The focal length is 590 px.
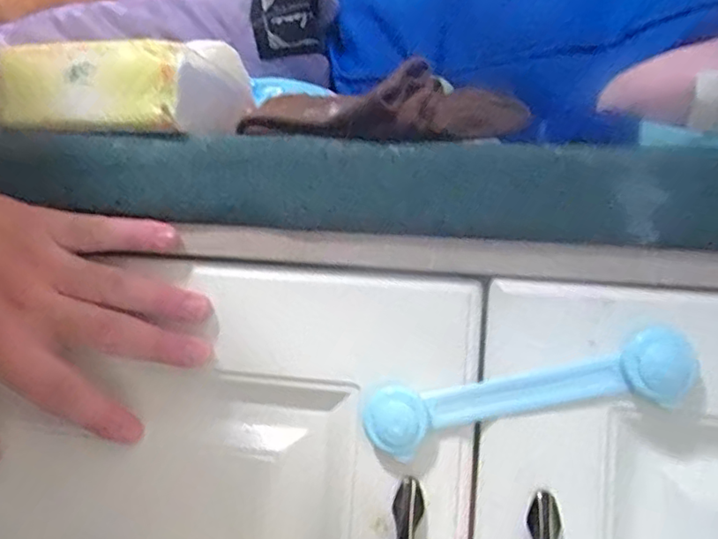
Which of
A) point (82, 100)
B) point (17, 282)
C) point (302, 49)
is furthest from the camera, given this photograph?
point (302, 49)

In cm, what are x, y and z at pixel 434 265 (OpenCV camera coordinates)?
(4.0, -0.2, 30.7)

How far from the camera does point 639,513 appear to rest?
0.29 metres

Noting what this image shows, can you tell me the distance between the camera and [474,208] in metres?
0.30

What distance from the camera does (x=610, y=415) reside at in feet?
0.93

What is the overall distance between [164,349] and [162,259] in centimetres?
5.0

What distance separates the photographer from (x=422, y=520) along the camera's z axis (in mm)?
298

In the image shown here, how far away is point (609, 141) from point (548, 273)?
75 mm

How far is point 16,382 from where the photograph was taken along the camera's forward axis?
30.5 cm

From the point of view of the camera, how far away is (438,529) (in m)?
0.30

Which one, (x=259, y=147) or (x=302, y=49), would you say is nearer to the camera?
(x=259, y=147)

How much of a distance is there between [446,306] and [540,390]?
0.06m

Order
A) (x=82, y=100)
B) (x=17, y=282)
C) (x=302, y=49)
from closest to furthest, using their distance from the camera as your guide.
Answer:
(x=17, y=282), (x=82, y=100), (x=302, y=49)

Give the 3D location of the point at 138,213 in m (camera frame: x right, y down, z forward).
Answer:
(-0.122, -0.031, 0.329)

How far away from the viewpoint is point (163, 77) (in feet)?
1.06

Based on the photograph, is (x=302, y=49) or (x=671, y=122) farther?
(x=302, y=49)

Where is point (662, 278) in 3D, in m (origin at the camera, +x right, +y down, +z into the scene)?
(0.150, 0.004, 0.288)

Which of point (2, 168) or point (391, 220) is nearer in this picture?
point (391, 220)

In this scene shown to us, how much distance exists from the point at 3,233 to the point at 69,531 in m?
0.17

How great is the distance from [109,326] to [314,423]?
0.12 meters

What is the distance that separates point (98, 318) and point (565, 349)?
0.794 ft

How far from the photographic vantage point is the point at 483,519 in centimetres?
29.5

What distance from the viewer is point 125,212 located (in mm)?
329
